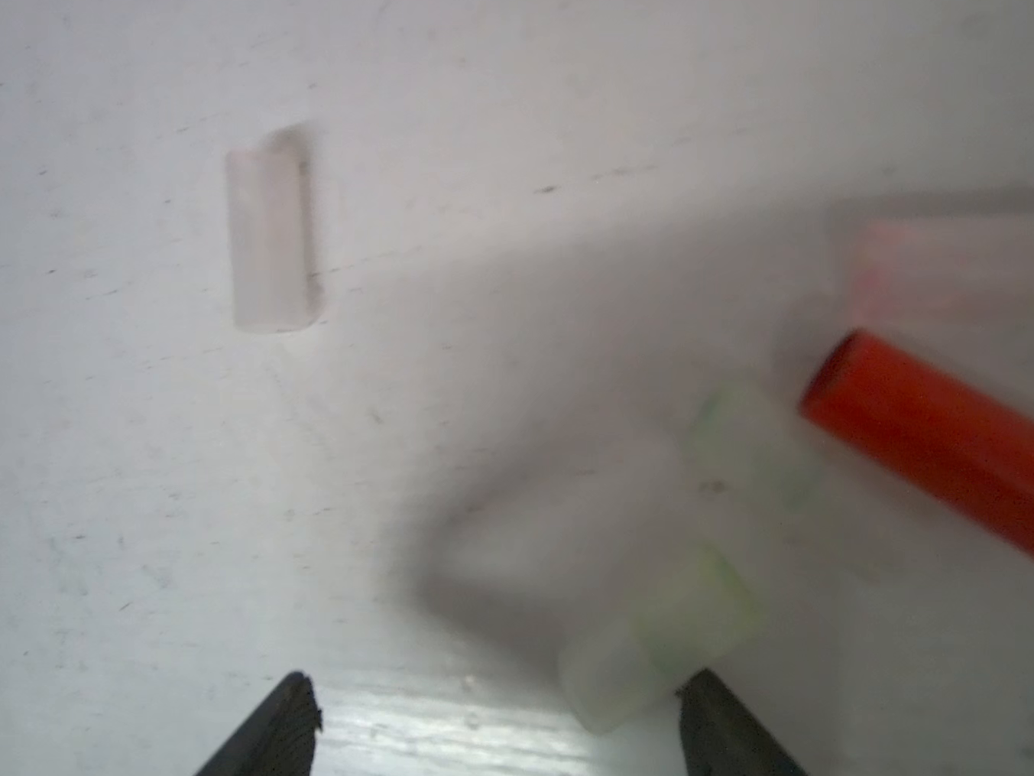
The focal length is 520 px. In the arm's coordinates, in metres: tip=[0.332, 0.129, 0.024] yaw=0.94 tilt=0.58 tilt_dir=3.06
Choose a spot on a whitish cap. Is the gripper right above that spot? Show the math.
Whitish cap: pixel (273, 229)
Where the gripper would land: (515, 661)
Offset right in the image ≈ -0.056 m
Offset up in the image ≈ 0.089 m
Image right, in the arm's axes = (cos(yaw), sin(yaw)) = (cos(0.94), sin(0.94)) = (0.590, 0.808)
Image up, in the arm's axes = (-sin(yaw), cos(yaw)) = (-0.808, 0.590)
Move = offset right · image right + offset up · image up = -0.056 · (0.590, 0.808) + 0.089 · (-0.808, 0.590) = (-0.105, 0.007) m
Target = tip + move = (0.332, 0.129) + (-0.105, 0.007) = (0.227, 0.136) m
Distance to move = √((-0.105)² + 0.007²) = 0.105 m
Lined up (within 0.02 m)? 0.105 ≥ 0.02, so no
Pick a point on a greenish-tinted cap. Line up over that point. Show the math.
Greenish-tinted cap: pixel (658, 642)
Where the gripper would land: (515, 661)
Offset right in the image ≈ 0.029 m
Offset up in the image ≈ 0.008 m
Image right, in the arm's axes = (cos(yaw), sin(yaw)) = (cos(0.94), sin(0.94)) = (0.590, 0.808)
Image up, in the arm's axes = (-sin(yaw), cos(yaw)) = (-0.808, 0.590)
Move = offset right · image right + offset up · image up = 0.029 · (0.590, 0.808) + 0.008 · (-0.808, 0.590) = (0.011, 0.028) m
Target = tip + move = (0.332, 0.129) + (0.011, 0.028) = (0.343, 0.157) m
Distance to move = √(0.011² + 0.028²) = 0.030 m
Lined up before moving (within 0.02 m)? 0.030 ≥ 0.02, so no
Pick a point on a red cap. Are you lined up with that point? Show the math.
Red cap: pixel (965, 449)
Where the gripper would land: (515, 661)
Offset right in the image ≈ 0.071 m
Offset up in the image ≈ 0.043 m
Image right, in the arm's axes = (cos(yaw), sin(yaw)) = (cos(0.94), sin(0.94)) = (0.590, 0.808)
Image up, in the arm's axes = (-sin(yaw), cos(yaw)) = (-0.808, 0.590)
Move = offset right · image right + offset up · image up = 0.071 · (0.590, 0.808) + 0.043 · (-0.808, 0.590) = (0.007, 0.083) m
Target = tip + move = (0.332, 0.129) + (0.007, 0.083) = (0.339, 0.212) m
Distance to move = √(0.007² + 0.083²) = 0.083 m
Lined up (within 0.02 m)? 0.083 ≥ 0.02, so no
